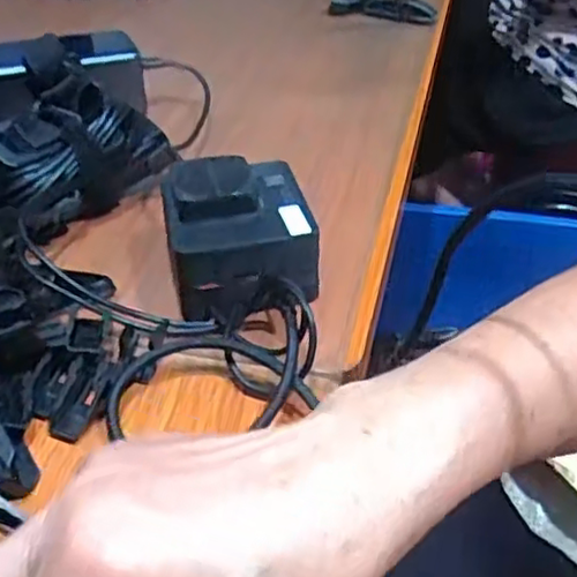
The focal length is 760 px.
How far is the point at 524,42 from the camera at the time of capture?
3.074 feet

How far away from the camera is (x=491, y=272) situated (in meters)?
1.039

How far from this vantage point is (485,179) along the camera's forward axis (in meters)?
1.043

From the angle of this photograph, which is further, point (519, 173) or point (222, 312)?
point (519, 173)

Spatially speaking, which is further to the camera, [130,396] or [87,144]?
[87,144]

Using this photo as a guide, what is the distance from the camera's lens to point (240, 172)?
404 millimetres

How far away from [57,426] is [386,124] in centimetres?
37.3

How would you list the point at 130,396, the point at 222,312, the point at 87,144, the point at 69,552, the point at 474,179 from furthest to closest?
the point at 474,179 > the point at 87,144 > the point at 222,312 > the point at 130,396 > the point at 69,552

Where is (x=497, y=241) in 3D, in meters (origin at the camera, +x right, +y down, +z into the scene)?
(0.287, -0.064, 1.013)

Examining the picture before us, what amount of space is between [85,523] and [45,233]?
280 millimetres

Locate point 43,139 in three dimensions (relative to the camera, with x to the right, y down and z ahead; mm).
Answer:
(-134, -83, 432)

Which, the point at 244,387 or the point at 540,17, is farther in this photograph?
the point at 540,17

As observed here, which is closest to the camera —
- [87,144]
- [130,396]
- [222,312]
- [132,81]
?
[130,396]

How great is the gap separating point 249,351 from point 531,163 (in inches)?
29.48

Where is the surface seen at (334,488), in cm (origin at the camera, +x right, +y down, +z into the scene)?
(1.3, 5.5, 21.2)

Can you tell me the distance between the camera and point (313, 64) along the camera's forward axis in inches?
26.09

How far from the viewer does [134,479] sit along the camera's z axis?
8.17 inches

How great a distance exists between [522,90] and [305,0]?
305mm

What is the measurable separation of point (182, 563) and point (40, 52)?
37.3 centimetres

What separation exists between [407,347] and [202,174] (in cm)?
74.2

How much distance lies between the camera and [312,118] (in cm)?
60.8

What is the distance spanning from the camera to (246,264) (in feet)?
1.260

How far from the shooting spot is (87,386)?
1.158 ft
